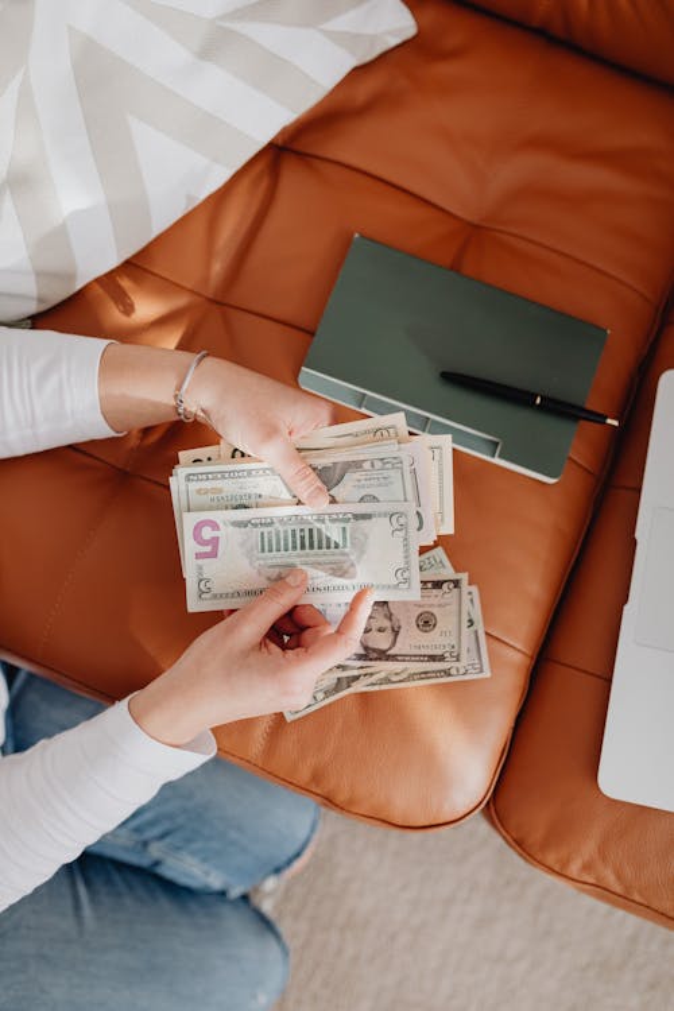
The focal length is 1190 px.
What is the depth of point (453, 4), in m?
0.914
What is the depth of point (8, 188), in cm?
79.7
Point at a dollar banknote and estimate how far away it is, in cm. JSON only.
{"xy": [277, 492], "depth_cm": 82.9}
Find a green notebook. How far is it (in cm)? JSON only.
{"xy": [456, 336], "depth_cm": 85.4}
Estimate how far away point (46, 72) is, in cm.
77.7
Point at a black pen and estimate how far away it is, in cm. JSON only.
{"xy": [529, 398], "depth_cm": 83.4}
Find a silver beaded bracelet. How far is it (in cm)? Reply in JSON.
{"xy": [184, 387], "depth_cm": 80.7}
